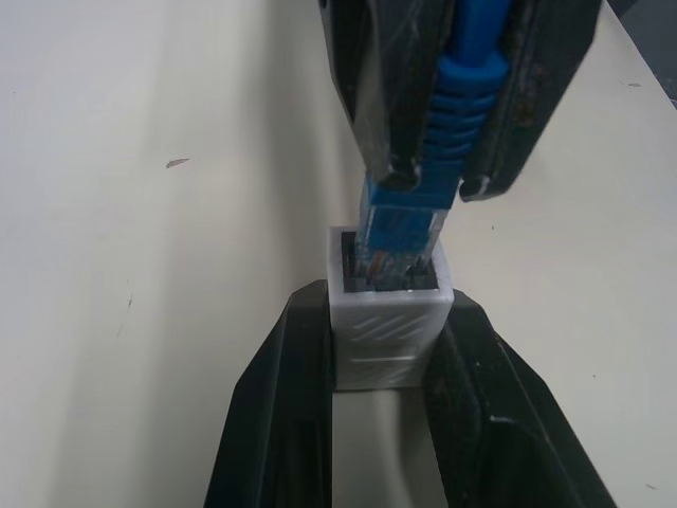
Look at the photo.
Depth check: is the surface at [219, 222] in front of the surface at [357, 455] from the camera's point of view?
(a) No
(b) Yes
a
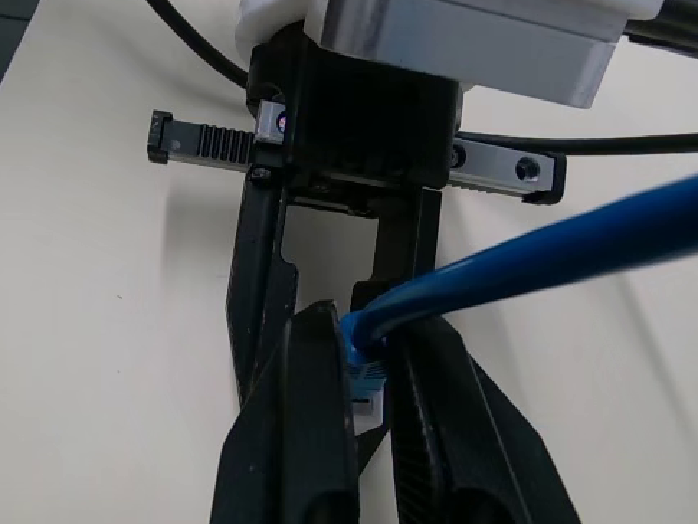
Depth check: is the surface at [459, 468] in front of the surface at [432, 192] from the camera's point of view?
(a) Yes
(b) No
a
